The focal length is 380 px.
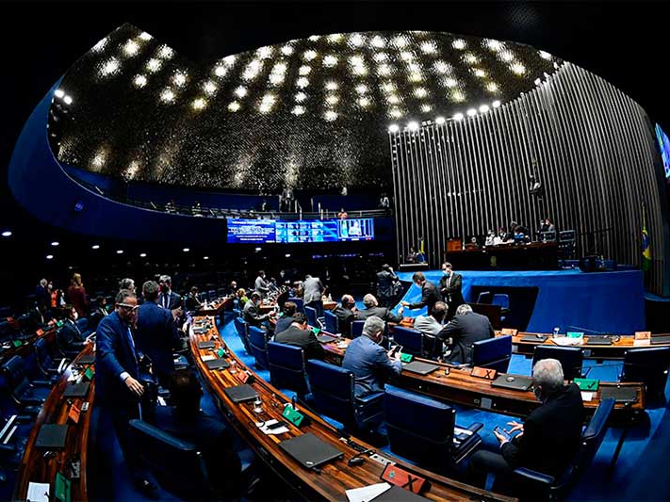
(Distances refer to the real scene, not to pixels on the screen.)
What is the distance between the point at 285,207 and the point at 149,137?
782 cm

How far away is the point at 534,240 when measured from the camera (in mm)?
14279

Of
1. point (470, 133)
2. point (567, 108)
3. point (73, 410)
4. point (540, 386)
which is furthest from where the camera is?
point (470, 133)

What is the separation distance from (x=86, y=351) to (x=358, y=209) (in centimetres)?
2013

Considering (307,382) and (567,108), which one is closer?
(307,382)

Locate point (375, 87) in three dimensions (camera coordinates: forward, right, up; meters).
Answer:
(18.70, 1.99, 8.04)

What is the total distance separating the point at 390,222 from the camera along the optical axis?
826 inches

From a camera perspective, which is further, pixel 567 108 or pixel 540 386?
pixel 567 108

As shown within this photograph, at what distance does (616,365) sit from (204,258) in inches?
779

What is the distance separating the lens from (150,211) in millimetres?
14578

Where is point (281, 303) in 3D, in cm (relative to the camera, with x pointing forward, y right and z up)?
(711, -101, -99)

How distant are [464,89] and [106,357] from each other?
18700 millimetres

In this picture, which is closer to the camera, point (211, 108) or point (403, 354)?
point (403, 354)

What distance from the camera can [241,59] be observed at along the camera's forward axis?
51.3 feet

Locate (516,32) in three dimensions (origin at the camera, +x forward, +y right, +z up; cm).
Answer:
(301, 143, 172)

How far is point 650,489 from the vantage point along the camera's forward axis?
2.77 meters

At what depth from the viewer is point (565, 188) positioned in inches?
509

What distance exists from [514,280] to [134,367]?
304 inches

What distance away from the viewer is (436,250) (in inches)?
676

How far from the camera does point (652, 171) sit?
9384mm

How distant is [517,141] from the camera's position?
48.4 ft

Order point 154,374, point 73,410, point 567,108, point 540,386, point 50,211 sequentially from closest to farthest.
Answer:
point 540,386 → point 73,410 → point 154,374 → point 50,211 → point 567,108

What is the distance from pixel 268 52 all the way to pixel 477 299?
1263 centimetres
